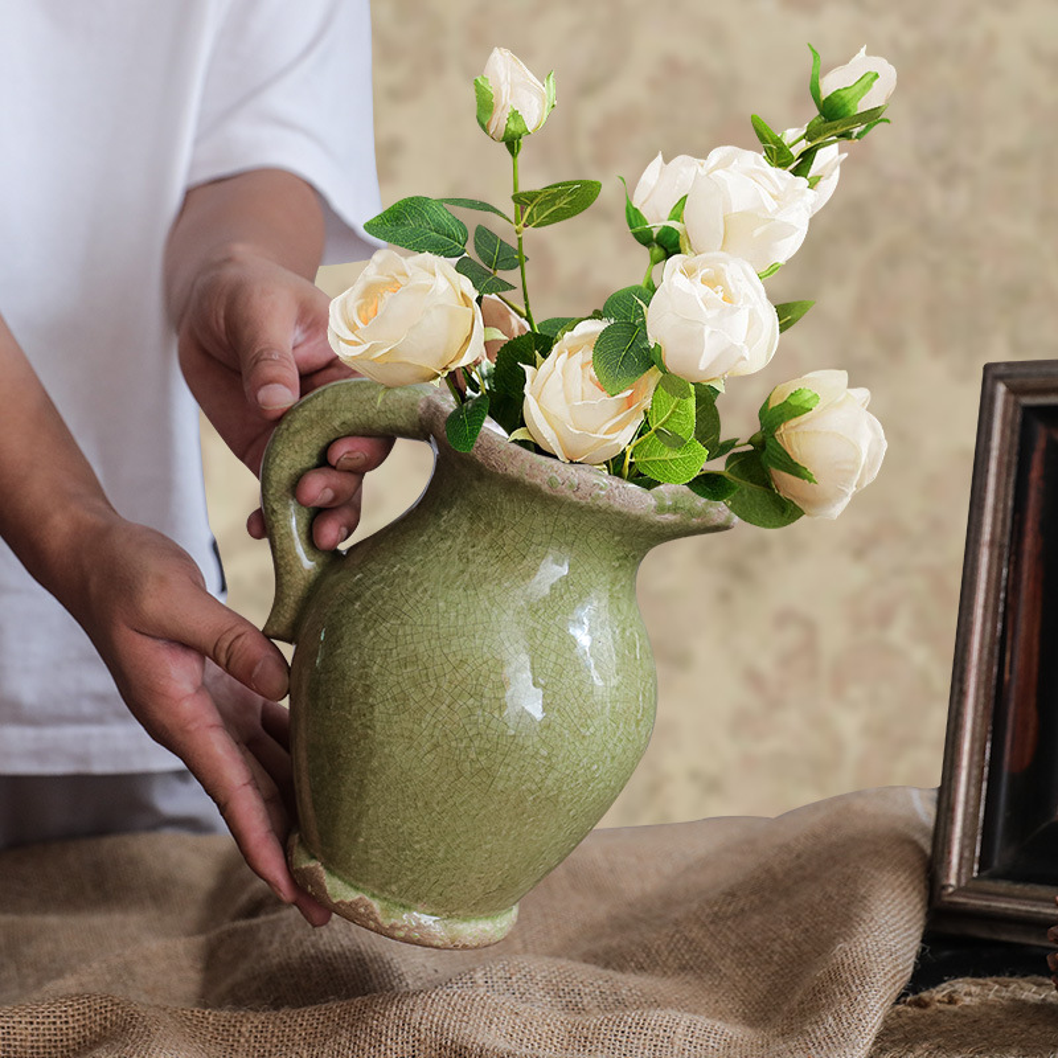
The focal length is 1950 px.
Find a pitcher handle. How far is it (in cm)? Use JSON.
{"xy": [311, 452], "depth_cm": 87.0}
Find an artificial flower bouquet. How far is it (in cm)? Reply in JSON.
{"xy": [647, 324], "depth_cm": 73.6}
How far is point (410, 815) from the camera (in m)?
0.83
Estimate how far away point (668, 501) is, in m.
0.81
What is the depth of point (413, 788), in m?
0.82
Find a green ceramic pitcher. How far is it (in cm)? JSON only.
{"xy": [460, 665], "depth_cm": 81.1}
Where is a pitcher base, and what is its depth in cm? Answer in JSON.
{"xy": [390, 910], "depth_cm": 86.1}
